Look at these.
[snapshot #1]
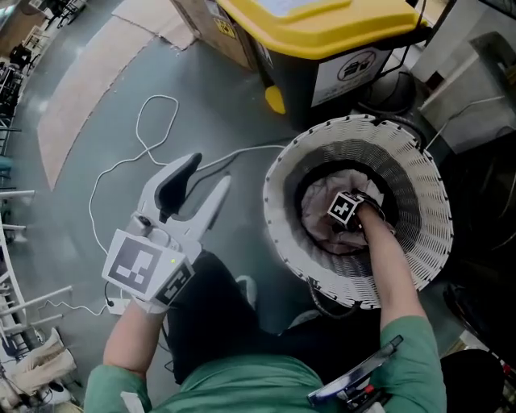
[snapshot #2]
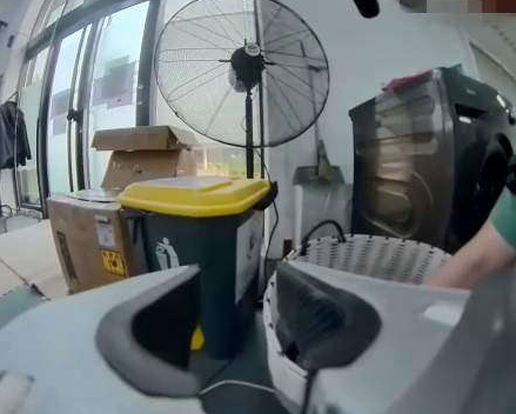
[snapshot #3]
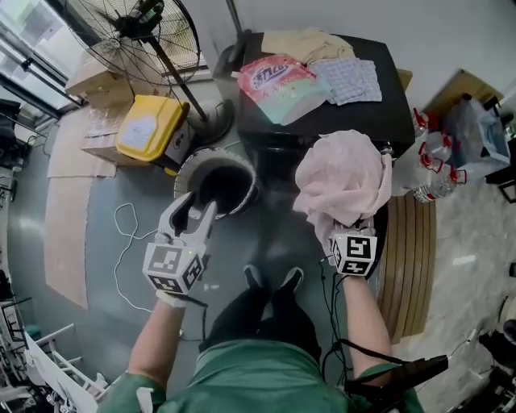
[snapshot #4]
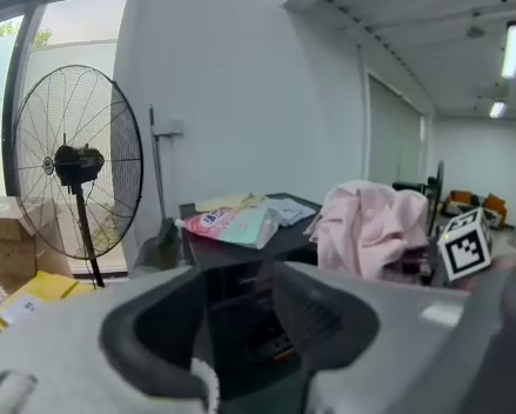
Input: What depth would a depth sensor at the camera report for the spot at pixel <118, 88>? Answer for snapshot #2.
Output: 105.2cm
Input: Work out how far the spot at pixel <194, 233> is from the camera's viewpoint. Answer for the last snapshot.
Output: 49.4cm
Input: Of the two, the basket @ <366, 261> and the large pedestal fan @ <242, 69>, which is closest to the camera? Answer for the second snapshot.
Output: The basket
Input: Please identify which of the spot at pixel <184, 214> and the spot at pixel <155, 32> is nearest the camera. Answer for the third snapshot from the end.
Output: The spot at pixel <184, 214>
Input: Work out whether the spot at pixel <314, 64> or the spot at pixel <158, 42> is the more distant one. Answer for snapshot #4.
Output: The spot at pixel <314, 64>
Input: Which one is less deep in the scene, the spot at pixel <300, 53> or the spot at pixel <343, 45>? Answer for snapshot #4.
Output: The spot at pixel <300, 53>
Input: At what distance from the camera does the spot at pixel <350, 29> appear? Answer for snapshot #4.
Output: 126.5cm
